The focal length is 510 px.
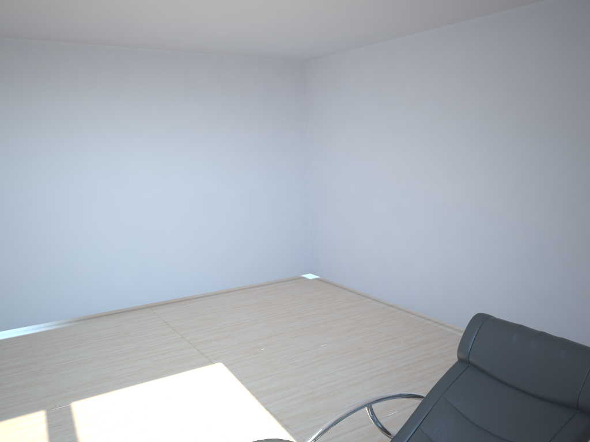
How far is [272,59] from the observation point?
6504 mm

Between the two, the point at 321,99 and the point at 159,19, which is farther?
the point at 321,99

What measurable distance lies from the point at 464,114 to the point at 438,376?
93.3 inches

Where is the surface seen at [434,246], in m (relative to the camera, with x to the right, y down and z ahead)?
(1.43, 0.26, 5.22)

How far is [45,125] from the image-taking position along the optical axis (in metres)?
5.20

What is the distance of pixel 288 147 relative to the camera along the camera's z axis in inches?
267

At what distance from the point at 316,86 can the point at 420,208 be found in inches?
92.3

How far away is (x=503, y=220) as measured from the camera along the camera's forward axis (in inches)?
178

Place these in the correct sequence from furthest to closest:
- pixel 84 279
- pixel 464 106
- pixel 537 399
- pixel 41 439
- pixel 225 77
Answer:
pixel 225 77 → pixel 84 279 → pixel 464 106 → pixel 41 439 → pixel 537 399

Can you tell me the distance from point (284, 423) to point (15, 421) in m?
1.88

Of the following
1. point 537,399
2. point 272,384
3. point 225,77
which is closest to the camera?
point 537,399

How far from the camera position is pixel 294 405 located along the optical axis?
12.1 ft

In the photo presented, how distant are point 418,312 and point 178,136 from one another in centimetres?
336

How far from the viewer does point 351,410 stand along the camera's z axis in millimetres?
2351

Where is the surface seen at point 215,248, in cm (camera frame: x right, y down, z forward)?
(-99, 34, 638)

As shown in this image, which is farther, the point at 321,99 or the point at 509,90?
the point at 321,99

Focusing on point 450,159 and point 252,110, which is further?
point 252,110

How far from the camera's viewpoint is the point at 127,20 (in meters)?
4.34

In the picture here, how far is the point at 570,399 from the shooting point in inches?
86.3

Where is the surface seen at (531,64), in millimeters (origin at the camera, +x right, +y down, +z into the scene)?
(1919, -1269, 4146)

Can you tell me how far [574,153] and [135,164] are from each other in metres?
4.33

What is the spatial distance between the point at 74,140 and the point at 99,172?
1.38 feet

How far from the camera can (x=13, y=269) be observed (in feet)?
17.0
